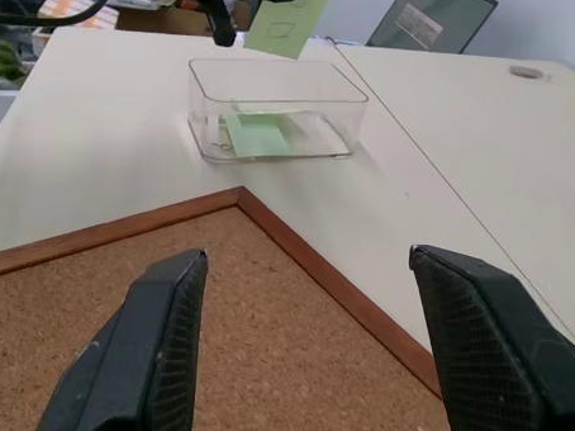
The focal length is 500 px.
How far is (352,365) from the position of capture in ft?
0.82

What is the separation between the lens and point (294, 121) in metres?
0.45

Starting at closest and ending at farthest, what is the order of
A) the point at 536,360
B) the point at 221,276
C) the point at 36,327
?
the point at 536,360 → the point at 36,327 → the point at 221,276

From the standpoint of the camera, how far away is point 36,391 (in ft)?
0.68

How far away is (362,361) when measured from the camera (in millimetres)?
254

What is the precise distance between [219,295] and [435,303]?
193 mm

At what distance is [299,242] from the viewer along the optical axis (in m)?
0.32

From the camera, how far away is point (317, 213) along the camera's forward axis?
377 mm

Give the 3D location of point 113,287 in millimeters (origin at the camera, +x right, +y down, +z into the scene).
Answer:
(-95, 39, 264)

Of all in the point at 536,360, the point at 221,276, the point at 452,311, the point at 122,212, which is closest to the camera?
the point at 536,360

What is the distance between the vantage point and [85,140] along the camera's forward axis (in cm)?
41.0

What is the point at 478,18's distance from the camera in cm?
96.1

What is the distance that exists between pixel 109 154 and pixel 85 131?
0.148 feet

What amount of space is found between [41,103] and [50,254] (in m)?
0.23

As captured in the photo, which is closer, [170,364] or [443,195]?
[170,364]

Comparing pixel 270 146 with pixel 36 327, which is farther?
pixel 270 146

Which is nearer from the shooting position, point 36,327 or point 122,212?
point 36,327

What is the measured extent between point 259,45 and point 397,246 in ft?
0.61

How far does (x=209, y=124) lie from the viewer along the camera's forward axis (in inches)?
16.40

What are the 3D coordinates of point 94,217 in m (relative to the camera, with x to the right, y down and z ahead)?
(-0.130, 0.002, 0.327)

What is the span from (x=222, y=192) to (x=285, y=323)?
12.7 centimetres

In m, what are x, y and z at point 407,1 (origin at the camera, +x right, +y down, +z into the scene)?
(0.294, -0.525, 1.231)

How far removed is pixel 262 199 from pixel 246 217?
0.04 meters
